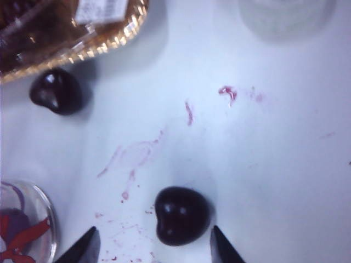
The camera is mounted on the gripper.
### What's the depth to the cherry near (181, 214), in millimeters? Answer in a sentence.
Seen from the camera, the cherry near (181, 214) lies at a depth of 117 millimeters.

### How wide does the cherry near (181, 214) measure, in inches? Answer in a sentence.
For the cherry near (181, 214), the width is 1.0 inches.

